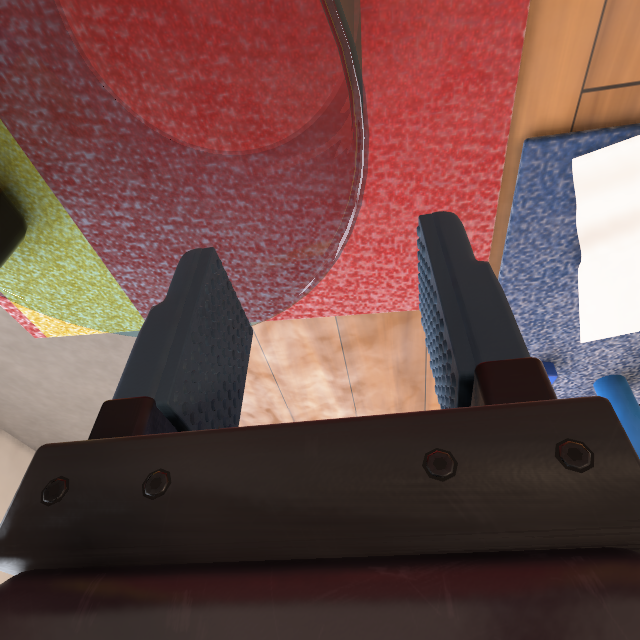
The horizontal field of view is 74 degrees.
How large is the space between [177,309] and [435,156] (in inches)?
9.71

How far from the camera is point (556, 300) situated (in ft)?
1.268

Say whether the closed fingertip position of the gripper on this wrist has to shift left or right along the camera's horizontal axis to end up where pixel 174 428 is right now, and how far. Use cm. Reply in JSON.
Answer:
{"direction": "left", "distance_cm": 3.3}

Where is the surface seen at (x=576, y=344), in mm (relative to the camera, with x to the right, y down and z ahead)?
(259, 25, 431)

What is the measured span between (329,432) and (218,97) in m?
0.268

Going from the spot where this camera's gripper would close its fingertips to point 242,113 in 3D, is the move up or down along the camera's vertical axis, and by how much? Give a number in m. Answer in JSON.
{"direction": "up", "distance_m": 0.123}

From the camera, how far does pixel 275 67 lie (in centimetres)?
25.7

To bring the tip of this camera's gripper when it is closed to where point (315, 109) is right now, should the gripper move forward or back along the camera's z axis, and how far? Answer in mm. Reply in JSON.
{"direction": "forward", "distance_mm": 143}

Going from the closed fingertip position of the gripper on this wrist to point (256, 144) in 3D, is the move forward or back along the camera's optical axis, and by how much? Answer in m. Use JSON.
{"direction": "forward", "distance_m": 0.163}

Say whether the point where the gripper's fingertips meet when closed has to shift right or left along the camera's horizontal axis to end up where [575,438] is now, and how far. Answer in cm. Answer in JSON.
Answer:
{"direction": "right", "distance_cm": 3.4}

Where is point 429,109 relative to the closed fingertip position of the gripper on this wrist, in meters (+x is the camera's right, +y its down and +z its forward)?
(0.068, -0.121, 0.139)

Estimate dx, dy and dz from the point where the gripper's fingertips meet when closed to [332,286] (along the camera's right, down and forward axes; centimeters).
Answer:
(1.0, -1.9, 26.1)

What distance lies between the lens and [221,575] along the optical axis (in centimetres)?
5.7

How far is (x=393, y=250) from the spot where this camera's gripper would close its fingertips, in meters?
0.238

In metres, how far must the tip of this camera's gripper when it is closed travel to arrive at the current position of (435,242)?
0.039

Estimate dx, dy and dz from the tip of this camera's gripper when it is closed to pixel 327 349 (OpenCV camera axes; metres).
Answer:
(0.007, 0.045, 0.341)

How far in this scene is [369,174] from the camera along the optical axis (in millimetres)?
306

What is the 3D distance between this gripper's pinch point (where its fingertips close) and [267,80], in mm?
192

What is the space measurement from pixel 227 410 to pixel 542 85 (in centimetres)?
27.4

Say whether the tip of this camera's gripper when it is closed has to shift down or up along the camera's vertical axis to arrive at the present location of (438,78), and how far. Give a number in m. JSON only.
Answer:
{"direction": "up", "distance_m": 0.133}
